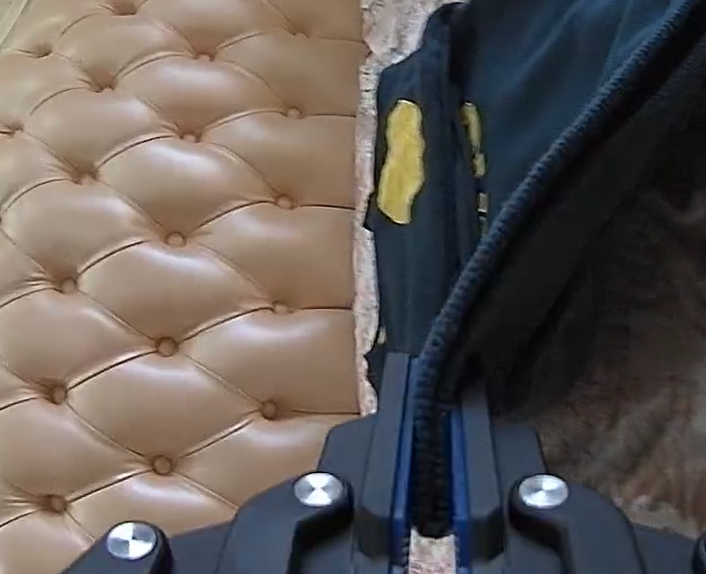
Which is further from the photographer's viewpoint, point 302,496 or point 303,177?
point 303,177

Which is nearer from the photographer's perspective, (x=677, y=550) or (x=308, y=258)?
(x=677, y=550)

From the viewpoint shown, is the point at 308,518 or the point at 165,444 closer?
the point at 308,518

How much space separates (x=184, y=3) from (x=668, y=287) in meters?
0.829

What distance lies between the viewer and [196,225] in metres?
0.741

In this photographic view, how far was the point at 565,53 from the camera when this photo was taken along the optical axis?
290 mm

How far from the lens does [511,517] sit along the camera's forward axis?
0.079 m

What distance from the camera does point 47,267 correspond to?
679 mm

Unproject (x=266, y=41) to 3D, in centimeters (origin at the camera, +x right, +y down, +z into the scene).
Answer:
(-13.8, -36.3, 85.3)

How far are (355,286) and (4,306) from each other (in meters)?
0.442

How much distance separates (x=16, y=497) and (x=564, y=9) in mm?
685

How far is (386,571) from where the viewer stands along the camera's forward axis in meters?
0.073

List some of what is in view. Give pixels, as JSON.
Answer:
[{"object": "navy garment", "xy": [584, 48]}]

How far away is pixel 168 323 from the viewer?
68.6 cm

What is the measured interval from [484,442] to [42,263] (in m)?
0.711

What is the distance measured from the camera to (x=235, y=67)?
2.717 ft

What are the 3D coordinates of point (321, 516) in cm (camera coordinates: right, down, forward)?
(-0.5, 3.1, 7.9)

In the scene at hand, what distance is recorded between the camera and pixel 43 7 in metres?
0.830
